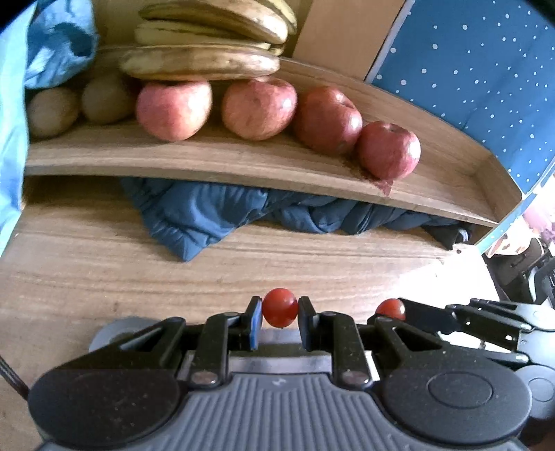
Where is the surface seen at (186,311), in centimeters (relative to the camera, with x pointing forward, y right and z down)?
(19.0, -7.5, 5.7)

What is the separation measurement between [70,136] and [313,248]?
0.271 meters

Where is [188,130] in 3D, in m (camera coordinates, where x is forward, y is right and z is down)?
(0.181, -0.073, -0.087)

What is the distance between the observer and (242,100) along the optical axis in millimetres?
186

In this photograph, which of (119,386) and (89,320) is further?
(89,320)

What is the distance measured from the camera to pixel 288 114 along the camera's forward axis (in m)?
0.200

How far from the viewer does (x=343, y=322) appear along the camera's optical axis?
0.093 m

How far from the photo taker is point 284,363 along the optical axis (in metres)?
0.185

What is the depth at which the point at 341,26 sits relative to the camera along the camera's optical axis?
7.41 inches

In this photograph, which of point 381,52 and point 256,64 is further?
point 381,52

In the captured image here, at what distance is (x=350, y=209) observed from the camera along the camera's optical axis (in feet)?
0.885

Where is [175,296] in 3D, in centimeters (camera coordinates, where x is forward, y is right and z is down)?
(19.4, -8.5, 4.6)

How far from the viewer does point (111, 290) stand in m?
0.177

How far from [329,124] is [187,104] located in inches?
4.83

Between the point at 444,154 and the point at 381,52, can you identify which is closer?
the point at 381,52

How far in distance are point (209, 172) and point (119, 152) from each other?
3.23 inches

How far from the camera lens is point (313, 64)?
0.225m

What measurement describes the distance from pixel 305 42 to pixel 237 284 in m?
0.248

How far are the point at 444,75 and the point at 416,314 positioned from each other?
287mm

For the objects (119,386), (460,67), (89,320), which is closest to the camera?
(119,386)

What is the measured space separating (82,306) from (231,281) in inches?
5.31

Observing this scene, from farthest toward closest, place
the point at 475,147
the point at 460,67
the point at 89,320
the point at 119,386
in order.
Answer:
the point at 475,147 → the point at 460,67 → the point at 89,320 → the point at 119,386

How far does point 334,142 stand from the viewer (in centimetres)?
22.3
